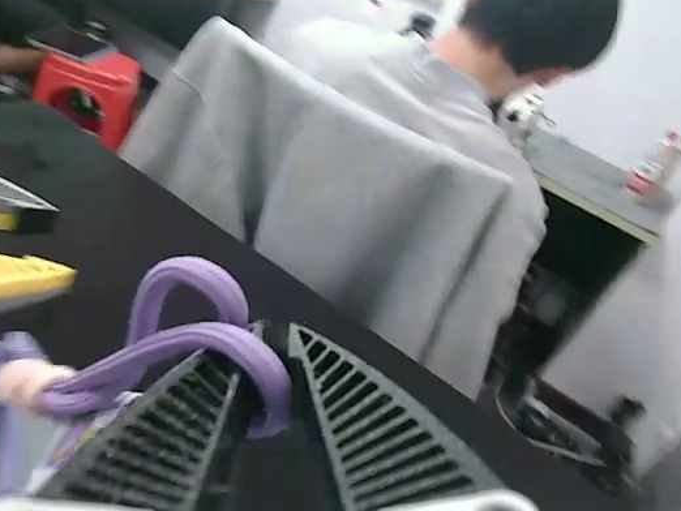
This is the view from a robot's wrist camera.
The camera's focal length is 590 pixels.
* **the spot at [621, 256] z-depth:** 1714 mm
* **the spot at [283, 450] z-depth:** 493 mm
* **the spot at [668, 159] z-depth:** 1747 mm
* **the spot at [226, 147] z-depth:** 846 mm
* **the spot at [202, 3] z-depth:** 2218 mm
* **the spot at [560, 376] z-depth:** 1964 mm
